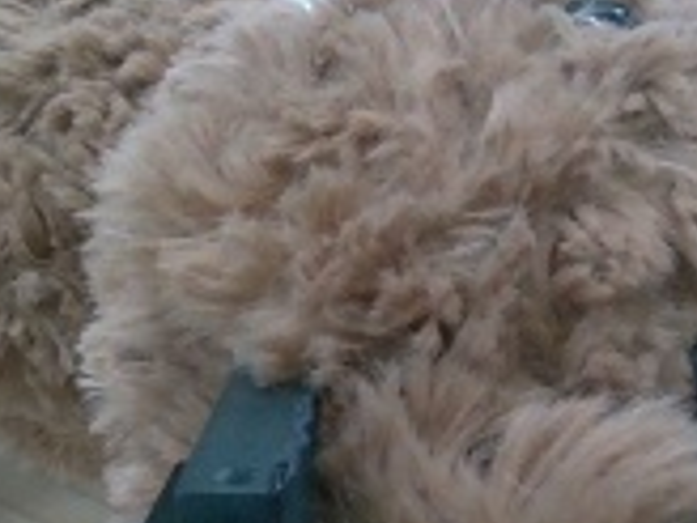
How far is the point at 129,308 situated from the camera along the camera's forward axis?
3.92 inches

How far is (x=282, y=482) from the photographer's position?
2.87 inches

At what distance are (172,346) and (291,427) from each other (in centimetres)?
2.2

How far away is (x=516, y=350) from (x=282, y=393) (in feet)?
0.075

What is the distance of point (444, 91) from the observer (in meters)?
0.096

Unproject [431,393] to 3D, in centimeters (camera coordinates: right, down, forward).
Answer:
(0.8, 1.3, 8.7)

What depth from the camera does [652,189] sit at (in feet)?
0.300

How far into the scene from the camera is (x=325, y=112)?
0.315 feet

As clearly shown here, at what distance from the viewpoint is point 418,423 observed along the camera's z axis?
0.283 feet

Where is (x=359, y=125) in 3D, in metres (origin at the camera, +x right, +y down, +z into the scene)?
(0.001, -0.013, 0.095)

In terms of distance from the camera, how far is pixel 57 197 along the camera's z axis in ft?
0.569

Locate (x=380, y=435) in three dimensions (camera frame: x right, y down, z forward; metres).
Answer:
(0.003, 0.016, 0.086)

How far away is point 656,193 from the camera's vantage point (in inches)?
3.60

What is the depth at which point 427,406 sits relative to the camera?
3.41 inches

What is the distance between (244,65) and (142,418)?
40 millimetres

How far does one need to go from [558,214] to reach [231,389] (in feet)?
0.119
